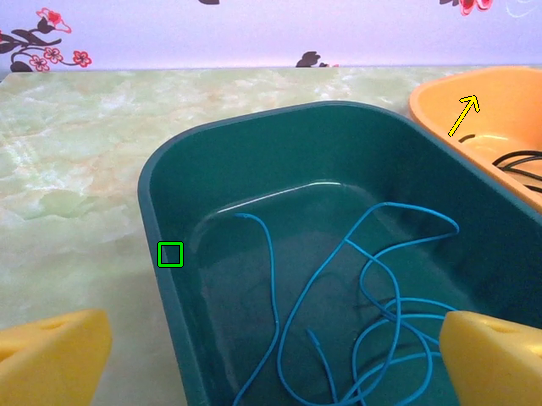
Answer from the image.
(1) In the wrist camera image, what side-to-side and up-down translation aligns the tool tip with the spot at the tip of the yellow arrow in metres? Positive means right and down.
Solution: (0.164, -0.015)
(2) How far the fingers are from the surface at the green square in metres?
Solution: 0.061
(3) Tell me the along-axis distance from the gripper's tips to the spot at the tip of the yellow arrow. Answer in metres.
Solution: 0.216
